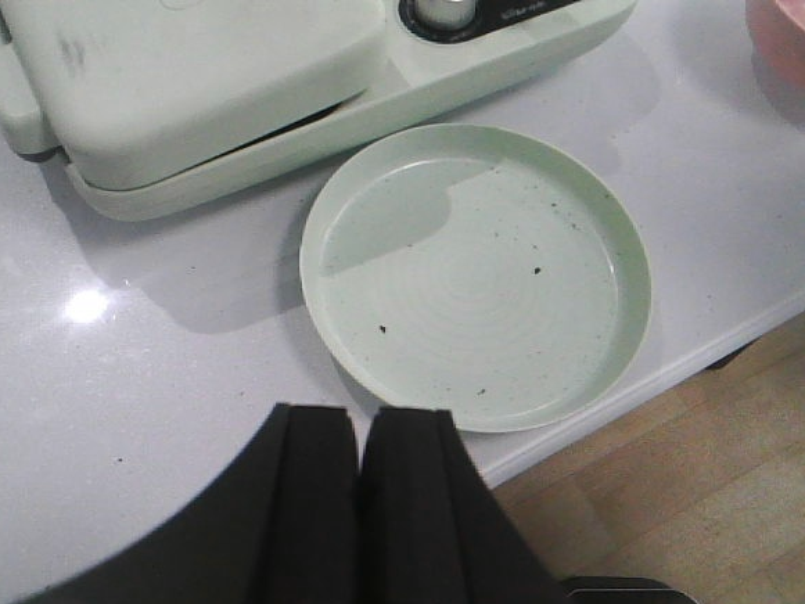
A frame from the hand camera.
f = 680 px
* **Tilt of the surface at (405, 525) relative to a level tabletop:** 46 deg
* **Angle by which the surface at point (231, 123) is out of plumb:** 6 deg
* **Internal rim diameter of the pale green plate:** 0.17 metres
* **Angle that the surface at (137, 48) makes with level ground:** 6 deg
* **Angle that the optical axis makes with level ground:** 63 deg
